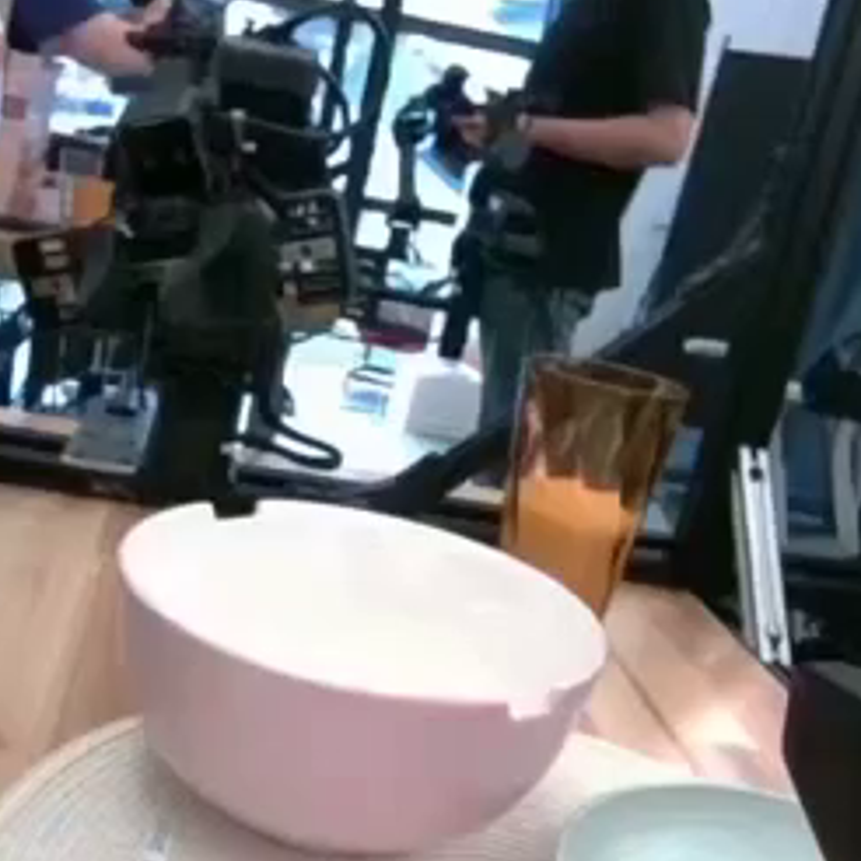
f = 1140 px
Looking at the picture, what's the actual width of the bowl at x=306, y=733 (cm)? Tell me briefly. The bowl at x=306, y=733 measures 15 cm across.
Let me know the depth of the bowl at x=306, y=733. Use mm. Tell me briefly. The distance from the camera to the bowl at x=306, y=733 is 352 mm.
